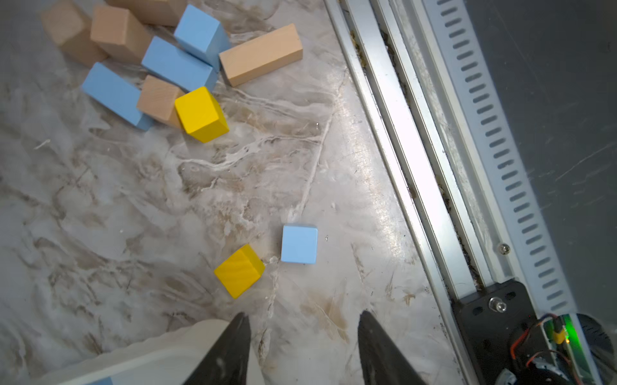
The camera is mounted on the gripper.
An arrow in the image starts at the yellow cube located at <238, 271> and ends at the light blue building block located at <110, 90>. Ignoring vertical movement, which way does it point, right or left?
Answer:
left
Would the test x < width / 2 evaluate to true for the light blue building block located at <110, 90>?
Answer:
yes
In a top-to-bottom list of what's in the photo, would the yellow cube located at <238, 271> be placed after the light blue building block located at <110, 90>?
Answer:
yes
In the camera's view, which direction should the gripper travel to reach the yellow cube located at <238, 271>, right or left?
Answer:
left
